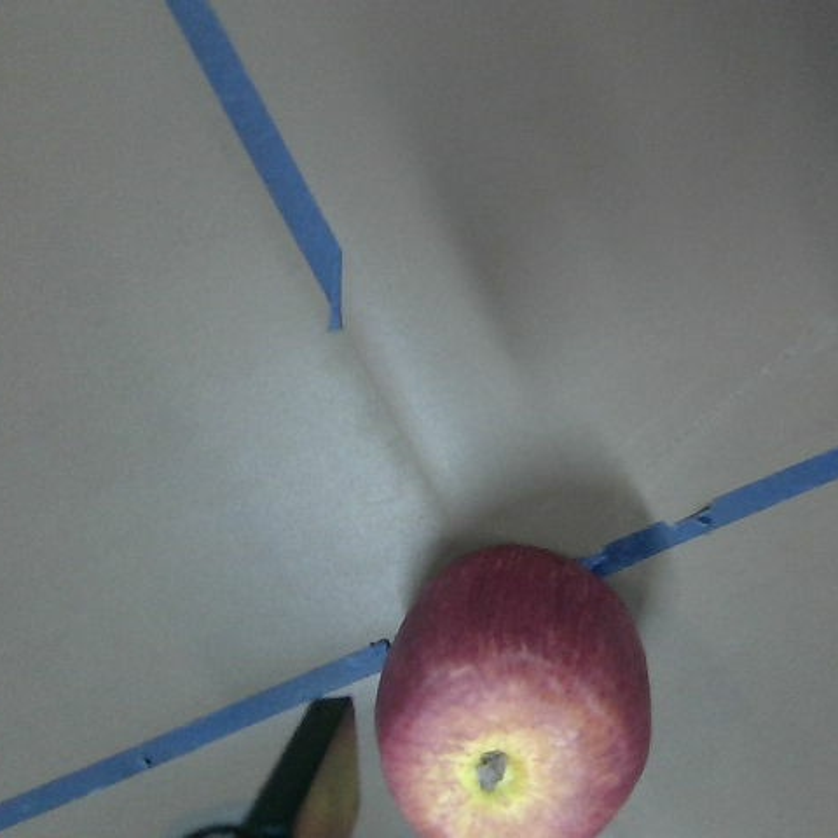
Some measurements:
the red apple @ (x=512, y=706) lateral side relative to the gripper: left
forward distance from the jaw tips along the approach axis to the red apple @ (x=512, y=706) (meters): 0.016
